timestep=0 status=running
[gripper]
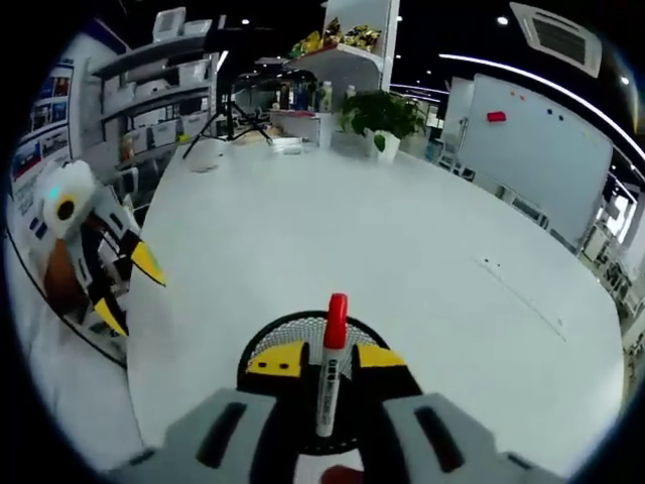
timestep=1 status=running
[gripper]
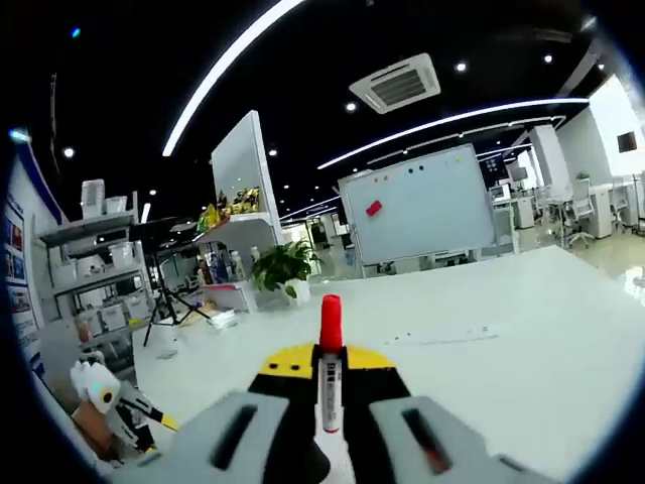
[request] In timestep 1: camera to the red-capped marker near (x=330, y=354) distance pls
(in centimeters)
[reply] ~10.6 centimetres
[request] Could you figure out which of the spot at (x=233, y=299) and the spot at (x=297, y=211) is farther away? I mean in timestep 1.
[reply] the spot at (x=297, y=211)
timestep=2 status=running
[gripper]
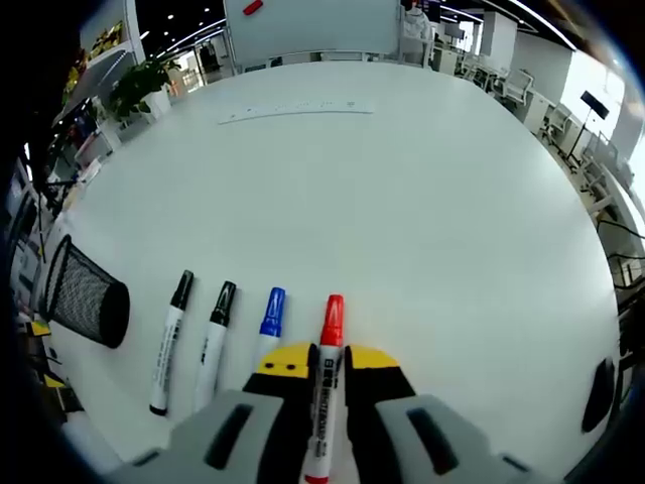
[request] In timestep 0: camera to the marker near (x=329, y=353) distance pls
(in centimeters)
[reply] ~10.5 centimetres
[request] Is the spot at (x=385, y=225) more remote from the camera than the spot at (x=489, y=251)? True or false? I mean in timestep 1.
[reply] false
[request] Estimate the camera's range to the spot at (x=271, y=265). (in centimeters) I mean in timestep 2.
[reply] ~15.4 centimetres
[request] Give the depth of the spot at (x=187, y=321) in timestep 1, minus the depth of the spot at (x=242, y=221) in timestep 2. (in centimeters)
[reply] 85.4 centimetres
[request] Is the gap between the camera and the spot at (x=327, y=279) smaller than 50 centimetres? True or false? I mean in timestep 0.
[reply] true
